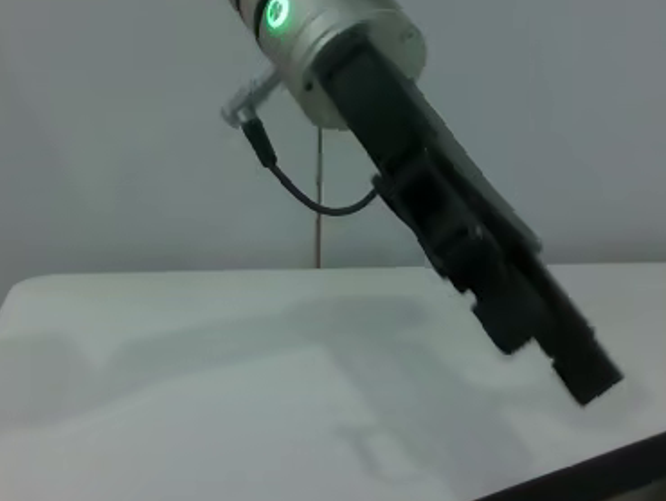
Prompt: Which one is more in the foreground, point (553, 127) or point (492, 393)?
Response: point (492, 393)

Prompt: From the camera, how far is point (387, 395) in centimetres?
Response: 62.4

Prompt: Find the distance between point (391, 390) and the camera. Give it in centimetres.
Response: 63.1

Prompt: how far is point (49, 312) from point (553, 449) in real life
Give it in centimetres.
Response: 33.4

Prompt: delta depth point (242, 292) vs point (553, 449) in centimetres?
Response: 17.6

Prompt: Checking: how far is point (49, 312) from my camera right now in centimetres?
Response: 71.0

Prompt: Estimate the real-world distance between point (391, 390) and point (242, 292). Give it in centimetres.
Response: 16.2

